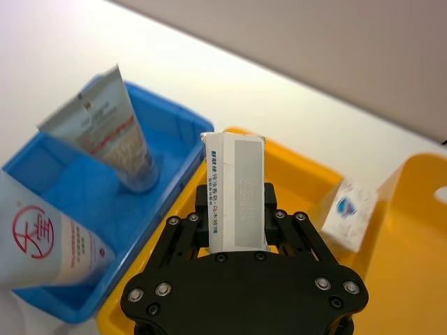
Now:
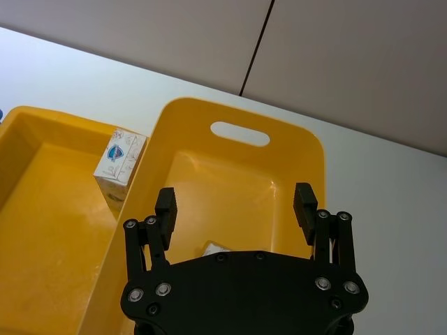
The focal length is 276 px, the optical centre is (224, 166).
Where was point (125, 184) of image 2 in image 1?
[357, 250]
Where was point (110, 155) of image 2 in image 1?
[340, 210]
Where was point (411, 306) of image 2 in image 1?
out of view
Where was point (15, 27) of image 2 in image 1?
[212, 47]
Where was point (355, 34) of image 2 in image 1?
out of view
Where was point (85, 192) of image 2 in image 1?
hidden
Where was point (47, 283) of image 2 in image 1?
hidden
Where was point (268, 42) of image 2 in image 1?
out of view
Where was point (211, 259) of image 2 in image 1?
on the gripper
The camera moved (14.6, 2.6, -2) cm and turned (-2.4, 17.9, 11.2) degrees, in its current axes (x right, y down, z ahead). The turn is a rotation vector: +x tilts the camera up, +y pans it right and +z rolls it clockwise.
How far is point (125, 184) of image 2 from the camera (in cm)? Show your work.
Same point in image 1: (357, 250)
Lens distortion: small
Corrected for the turn = (357, 250) rotated by (2.4, -17.9, -11.2) degrees = (272, 214)
Parallax in x = 272 − 125 = 147 px
Pixels from centre = 272 − 224 = 48 px
Depth = (focal length × move right − pixels from centre × move ahead) ÷ parallax = (276 × 14.6 − 48 × (-2)) ÷ 147 = (4029.6 − (-96)) ÷ 147 = 4125.6 ÷ 147 = 28.1 cm
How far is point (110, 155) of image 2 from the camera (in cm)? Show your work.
Same point in image 1: (340, 210)
Lens distortion: small
Corrected for the turn = (340, 210) rotated by (2.4, -17.9, -11.2) degrees = (252, 182)
Parallax in x = 252 − 110 = 142 px
Pixels from centre = 252 − 224 = 28 px
Depth = (focal length × move right − pixels from centre × move ahead) ÷ parallax = (276 × 14.6 − 28 × (-2)) ÷ 142 = (4029.6 − (-56)) ÷ 142 = 4085.6 ÷ 142 = 28.8 cm
